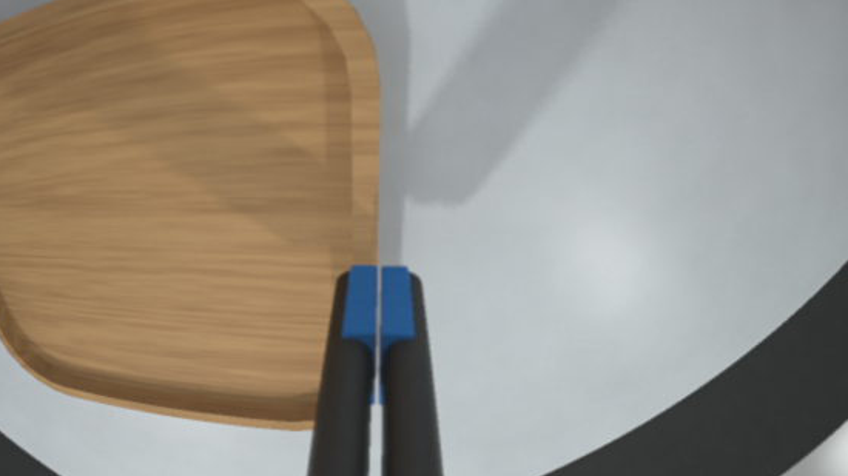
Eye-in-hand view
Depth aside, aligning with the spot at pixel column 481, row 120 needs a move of 3.0 centimeters to the right and 4.5 centimeters up.
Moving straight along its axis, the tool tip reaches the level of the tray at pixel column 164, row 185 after 2.5 centimeters.
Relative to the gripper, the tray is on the left.
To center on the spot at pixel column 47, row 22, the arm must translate left.
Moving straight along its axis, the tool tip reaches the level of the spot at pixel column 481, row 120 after 2.9 centimeters.
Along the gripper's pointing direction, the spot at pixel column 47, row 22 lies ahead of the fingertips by 1.6 centimeters.
